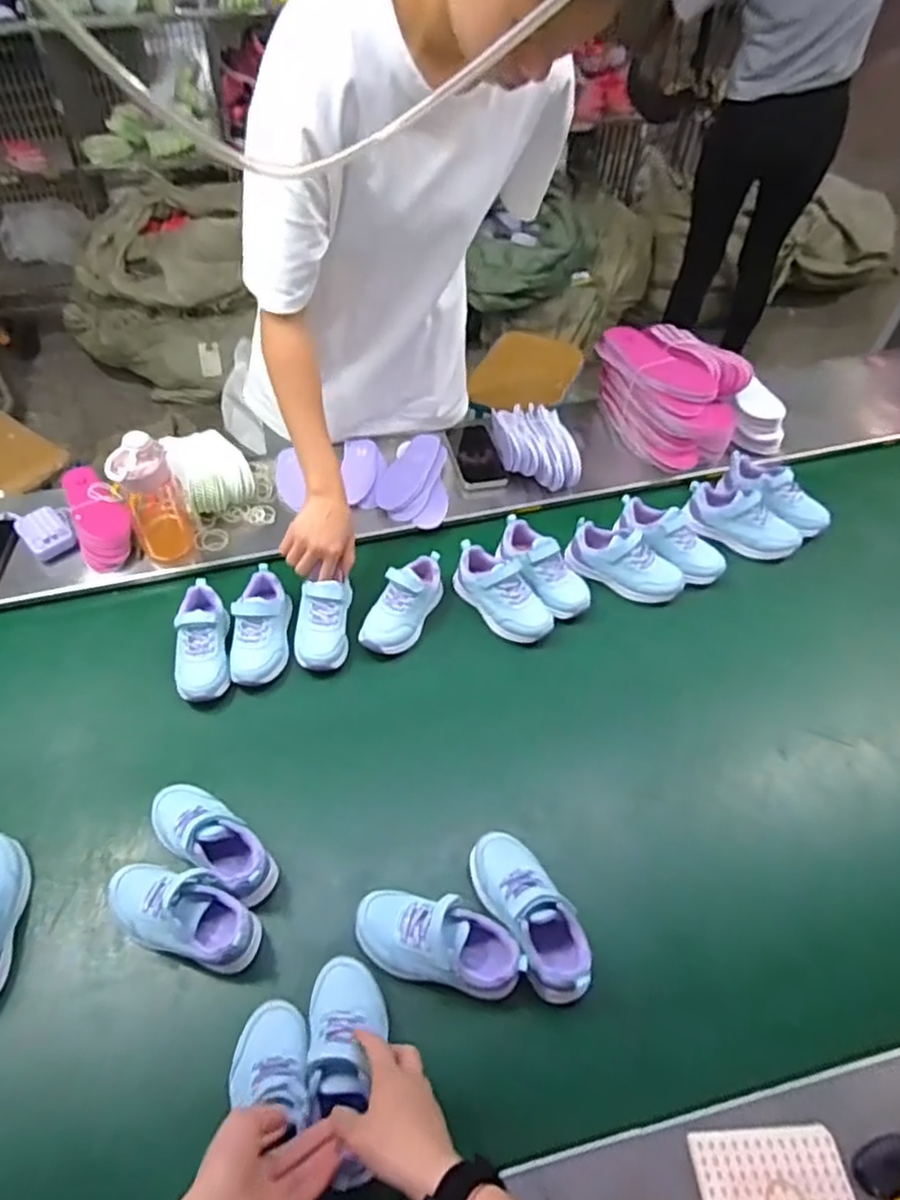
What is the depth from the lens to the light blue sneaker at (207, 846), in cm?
75.7
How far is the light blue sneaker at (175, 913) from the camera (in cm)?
71.2
